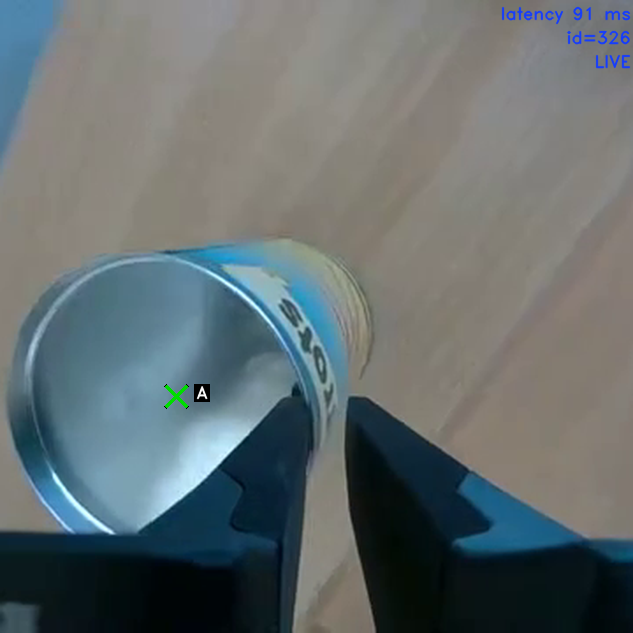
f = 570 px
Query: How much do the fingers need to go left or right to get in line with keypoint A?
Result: left: 31 mm
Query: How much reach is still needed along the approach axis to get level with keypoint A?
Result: 20 mm
